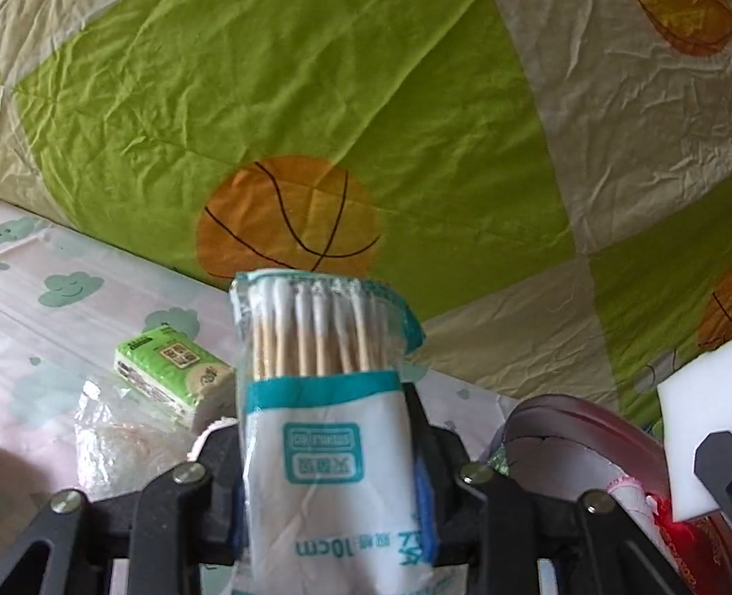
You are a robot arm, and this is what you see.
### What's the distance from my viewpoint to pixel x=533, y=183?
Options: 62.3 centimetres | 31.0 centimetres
31.0 centimetres

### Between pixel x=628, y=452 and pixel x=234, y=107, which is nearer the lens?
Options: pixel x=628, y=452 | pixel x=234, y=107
pixel x=234, y=107

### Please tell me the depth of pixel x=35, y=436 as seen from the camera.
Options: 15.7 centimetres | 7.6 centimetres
15.7 centimetres

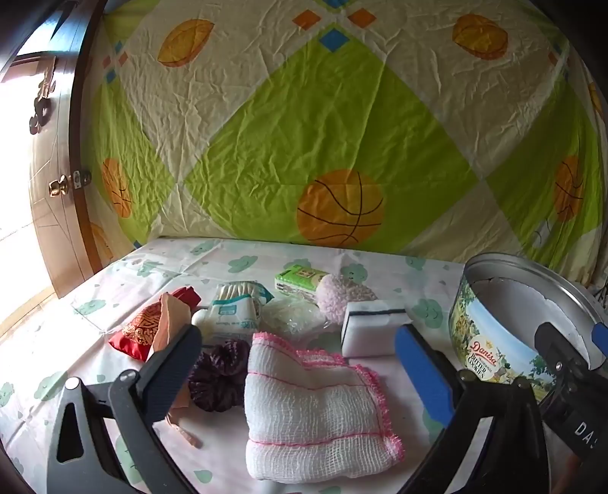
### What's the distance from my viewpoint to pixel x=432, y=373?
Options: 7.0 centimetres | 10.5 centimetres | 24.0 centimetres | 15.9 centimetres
7.0 centimetres

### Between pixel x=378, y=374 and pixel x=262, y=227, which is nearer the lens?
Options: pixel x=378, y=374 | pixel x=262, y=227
pixel x=378, y=374

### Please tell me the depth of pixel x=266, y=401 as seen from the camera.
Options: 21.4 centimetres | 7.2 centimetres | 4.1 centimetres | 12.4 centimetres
12.4 centimetres

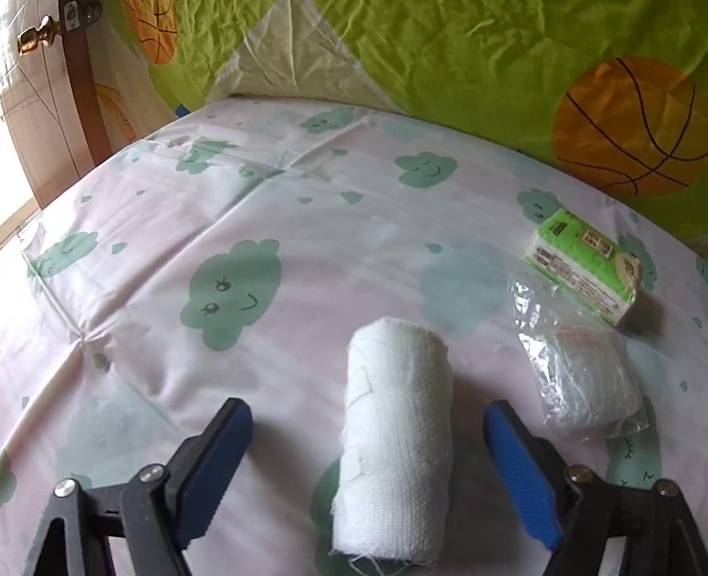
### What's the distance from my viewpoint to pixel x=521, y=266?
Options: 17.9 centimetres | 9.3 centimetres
17.9 centimetres

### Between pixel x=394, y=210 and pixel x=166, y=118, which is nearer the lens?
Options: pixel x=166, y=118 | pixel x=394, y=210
pixel x=394, y=210

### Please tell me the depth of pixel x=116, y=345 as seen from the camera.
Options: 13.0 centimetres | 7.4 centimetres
13.0 centimetres

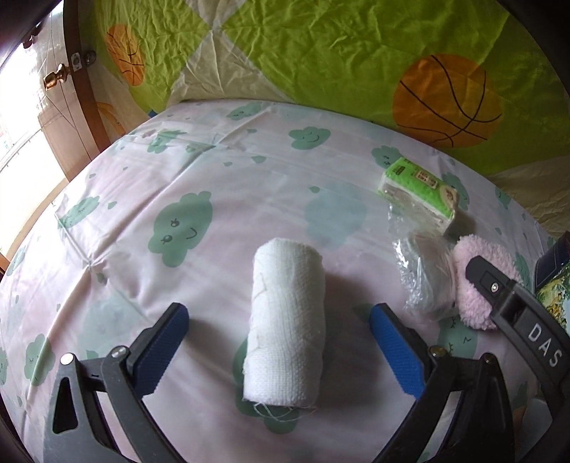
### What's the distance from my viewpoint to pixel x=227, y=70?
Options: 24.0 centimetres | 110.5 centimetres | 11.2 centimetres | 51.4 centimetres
24.0 centimetres

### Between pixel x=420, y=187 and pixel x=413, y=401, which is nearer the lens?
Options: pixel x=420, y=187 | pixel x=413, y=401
pixel x=413, y=401

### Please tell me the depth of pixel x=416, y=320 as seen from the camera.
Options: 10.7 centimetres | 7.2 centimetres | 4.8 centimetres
10.7 centimetres

